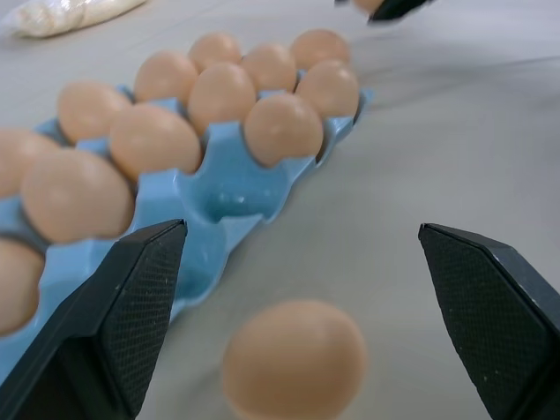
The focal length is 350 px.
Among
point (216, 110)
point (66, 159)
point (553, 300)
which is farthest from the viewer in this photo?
point (216, 110)

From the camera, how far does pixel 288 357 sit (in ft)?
0.35

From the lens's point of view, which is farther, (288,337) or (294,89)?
(294,89)

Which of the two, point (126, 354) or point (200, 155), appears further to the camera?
point (200, 155)

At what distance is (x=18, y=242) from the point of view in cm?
13.7

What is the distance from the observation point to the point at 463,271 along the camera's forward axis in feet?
0.26

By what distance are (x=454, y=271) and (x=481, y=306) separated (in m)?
0.01

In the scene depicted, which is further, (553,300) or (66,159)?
(66,159)

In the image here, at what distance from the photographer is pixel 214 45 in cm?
24.0

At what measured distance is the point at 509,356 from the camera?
6.5 centimetres

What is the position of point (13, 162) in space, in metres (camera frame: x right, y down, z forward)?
(-0.120, -0.021, 0.154)

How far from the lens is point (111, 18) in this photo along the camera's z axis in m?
0.44

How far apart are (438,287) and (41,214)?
147 mm

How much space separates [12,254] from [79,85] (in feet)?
0.34

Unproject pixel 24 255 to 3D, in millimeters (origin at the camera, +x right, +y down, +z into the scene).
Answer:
(-100, 18, 134)

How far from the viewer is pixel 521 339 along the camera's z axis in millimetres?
62

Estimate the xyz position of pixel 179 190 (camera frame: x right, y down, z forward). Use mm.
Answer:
(-45, -9, 155)

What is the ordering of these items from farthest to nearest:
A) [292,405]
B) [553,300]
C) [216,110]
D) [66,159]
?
[216,110] > [66,159] > [292,405] > [553,300]

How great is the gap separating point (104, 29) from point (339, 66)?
1.172 feet

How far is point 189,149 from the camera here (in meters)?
0.17

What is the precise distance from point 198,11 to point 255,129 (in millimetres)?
372

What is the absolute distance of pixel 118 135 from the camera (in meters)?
0.16

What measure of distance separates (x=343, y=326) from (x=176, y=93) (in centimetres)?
16.6
